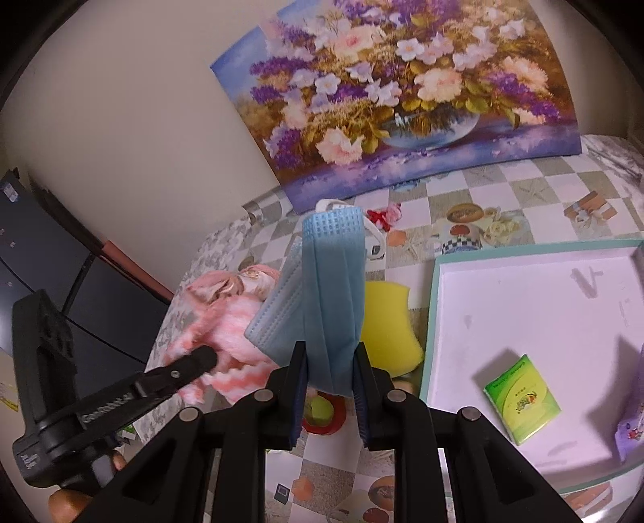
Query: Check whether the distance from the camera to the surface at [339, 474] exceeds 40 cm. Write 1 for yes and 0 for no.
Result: 0
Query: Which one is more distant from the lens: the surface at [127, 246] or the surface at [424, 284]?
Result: It would be the surface at [127, 246].
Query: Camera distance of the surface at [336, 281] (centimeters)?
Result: Roughly 10.3 cm.
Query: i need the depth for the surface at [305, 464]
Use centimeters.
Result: Approximately 22.1 cm.
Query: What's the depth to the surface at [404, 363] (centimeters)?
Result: I'd estimate 20.5 cm.
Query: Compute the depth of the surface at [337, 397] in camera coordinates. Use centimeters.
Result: I'd estimate 24.3 cm.
